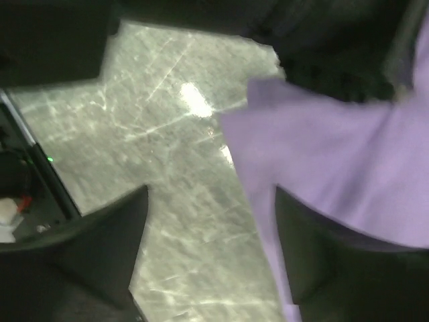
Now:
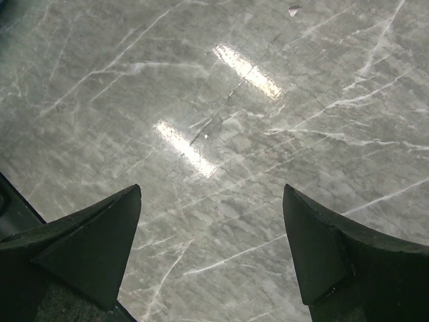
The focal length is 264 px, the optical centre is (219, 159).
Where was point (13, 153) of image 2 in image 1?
[83, 171]
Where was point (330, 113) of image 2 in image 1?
out of view
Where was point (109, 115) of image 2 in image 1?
[216, 167]
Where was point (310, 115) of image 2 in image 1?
out of view
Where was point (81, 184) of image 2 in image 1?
[160, 234]
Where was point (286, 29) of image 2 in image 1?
out of view
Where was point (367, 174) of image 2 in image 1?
out of view
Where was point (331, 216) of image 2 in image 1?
on the gripper
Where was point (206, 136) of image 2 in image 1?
hidden
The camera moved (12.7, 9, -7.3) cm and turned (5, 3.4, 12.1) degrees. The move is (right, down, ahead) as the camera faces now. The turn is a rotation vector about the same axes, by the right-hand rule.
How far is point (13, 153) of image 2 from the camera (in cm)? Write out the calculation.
Same point in image 1: (83, 171)
Lens distortion: small
With the camera's turn undone = (83, 171) rotated by (-5, -3.4, -12.1) degrees = (69, 226)
Disparity in y = 226 - 153 = 73 px
Pixels from centre = 226 - 159 = 67 px
Depth = (focal length * move down - pixels from centre * move ahead) / disparity = (264 * 9 - 67 * (-7.3)) / 73 = (2376 - (-489.1)) / 73 = 2865.1 / 73 = 39.2 cm
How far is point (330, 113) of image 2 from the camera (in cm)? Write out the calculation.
Same point in image 1: out of view, so can't triangulate
Depth: about 26.9 cm
